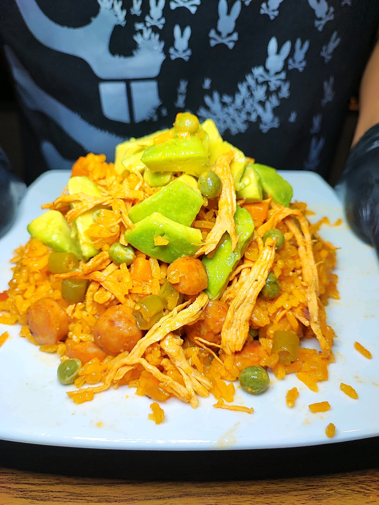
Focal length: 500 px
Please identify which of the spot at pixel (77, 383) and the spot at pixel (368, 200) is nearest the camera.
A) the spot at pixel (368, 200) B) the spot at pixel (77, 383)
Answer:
B)
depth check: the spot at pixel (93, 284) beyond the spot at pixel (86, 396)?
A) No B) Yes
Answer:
B)
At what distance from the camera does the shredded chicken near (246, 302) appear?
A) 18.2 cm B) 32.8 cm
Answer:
A)
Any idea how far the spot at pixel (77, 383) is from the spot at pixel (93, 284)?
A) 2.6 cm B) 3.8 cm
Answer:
B)
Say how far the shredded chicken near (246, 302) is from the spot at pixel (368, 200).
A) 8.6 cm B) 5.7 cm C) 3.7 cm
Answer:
A)
